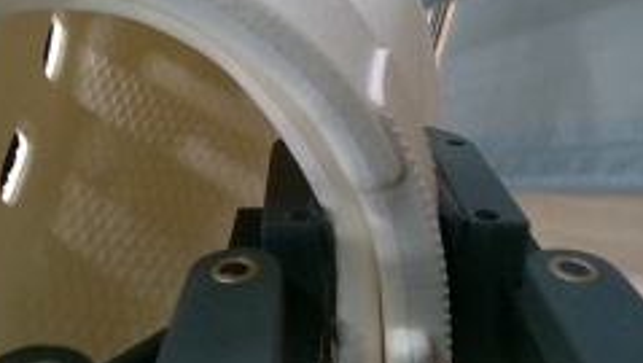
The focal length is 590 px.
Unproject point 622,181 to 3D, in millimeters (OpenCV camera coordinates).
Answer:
(172, 0, 334)

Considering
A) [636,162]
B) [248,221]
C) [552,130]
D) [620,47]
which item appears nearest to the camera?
[248,221]

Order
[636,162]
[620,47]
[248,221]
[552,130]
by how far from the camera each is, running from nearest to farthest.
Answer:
[248,221] < [636,162] < [620,47] < [552,130]

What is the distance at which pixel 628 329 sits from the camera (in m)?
0.062

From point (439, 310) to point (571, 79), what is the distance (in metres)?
0.363

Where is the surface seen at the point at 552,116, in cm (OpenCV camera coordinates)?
(15.8, -4.5, 39.8)

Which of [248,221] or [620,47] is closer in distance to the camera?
[248,221]

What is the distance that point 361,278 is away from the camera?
0.255 feet

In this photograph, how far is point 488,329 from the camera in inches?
3.14

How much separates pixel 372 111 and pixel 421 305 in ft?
0.086

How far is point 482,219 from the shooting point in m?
0.078

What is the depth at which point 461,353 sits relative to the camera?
81mm

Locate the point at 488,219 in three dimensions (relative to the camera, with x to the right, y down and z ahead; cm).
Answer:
(2.2, 0.5, 7.8)

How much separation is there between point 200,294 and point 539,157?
1.204 ft

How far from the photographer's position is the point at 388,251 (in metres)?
0.074

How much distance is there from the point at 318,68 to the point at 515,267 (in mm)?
37

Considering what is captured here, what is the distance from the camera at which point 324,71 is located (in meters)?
0.066

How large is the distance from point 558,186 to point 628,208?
0.052 meters

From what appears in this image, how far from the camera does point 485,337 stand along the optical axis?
80 millimetres

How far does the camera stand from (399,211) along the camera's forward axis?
0.073m

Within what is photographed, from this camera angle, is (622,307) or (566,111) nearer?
(622,307)

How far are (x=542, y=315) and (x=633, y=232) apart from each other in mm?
294

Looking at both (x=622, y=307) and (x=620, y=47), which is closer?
(x=622, y=307)
